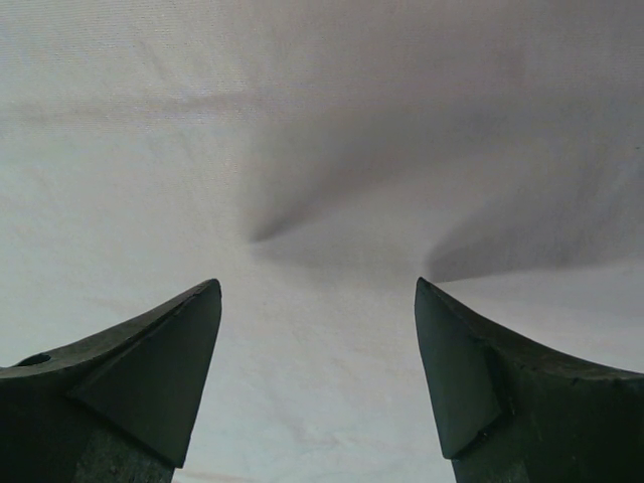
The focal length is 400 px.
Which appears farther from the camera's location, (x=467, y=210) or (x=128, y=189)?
(x=128, y=189)

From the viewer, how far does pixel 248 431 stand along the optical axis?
27.9cm

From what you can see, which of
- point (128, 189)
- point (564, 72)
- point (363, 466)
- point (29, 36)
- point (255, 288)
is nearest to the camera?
point (564, 72)

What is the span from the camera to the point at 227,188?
151mm

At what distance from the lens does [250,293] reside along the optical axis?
185 mm

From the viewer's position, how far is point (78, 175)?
16.3cm

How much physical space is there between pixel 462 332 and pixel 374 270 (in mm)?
68

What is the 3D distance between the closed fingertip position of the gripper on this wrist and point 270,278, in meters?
0.034

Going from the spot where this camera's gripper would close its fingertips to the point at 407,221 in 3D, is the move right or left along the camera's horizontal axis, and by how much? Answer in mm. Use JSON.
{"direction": "right", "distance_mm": 33}

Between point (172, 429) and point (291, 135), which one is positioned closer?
point (172, 429)

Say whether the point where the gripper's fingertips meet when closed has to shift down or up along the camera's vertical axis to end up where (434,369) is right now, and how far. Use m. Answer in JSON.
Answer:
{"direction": "down", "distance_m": 0.021}

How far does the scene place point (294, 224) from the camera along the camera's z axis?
0.154 metres

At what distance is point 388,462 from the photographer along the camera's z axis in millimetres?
262

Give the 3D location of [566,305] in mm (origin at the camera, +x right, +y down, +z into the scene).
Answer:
(90, 25, 150)

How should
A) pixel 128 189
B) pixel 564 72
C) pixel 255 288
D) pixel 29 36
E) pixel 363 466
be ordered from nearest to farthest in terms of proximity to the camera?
1. pixel 564 72
2. pixel 29 36
3. pixel 128 189
4. pixel 255 288
5. pixel 363 466

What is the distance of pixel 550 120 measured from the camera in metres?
0.111

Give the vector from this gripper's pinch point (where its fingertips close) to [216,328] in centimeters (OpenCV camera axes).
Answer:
(-3.6, 1.4, -0.5)

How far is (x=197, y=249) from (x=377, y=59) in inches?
4.34

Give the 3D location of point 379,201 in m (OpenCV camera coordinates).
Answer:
(0.018, -0.013, 0.140)

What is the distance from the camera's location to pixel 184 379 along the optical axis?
0.368 feet

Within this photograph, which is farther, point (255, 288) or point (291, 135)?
point (255, 288)

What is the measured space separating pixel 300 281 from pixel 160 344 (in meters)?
0.081

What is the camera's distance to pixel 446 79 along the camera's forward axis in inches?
4.35

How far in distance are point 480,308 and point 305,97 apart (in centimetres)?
10.6

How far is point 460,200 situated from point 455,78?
1.58 inches

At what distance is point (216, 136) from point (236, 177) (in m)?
0.017

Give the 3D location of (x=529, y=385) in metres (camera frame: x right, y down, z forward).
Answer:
(0.032, 0.023, 0.062)
